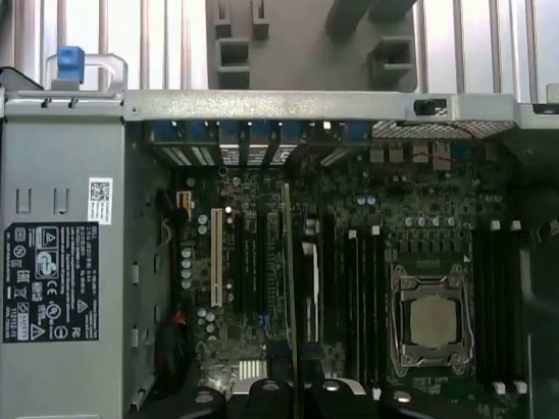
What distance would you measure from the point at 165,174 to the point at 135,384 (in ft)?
0.534

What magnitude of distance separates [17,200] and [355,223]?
26.6cm

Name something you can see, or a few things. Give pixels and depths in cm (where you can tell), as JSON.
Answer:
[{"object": "CPU socket", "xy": [432, 319], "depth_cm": 37.4}, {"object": "stick", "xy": [289, 261]}]

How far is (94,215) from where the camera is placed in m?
0.215

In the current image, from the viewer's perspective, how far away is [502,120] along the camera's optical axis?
23.6cm

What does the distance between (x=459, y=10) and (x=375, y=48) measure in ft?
0.388

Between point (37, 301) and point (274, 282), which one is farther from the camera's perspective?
point (274, 282)

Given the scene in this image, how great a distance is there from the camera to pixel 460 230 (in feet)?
1.272

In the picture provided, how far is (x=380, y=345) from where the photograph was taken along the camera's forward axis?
0.373 meters

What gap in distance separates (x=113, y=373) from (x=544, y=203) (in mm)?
363

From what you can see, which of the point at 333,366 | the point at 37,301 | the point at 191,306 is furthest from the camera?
the point at 333,366

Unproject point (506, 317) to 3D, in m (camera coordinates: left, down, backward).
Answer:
(-0.214, 0.102, -0.387)

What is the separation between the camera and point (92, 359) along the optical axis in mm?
213

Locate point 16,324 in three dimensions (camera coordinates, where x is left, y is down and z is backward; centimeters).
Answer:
(14.0, 6.1, -20.9)

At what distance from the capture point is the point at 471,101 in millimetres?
235

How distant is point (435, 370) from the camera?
37.9 cm

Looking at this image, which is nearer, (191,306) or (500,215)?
(191,306)

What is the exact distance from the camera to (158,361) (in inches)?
11.38
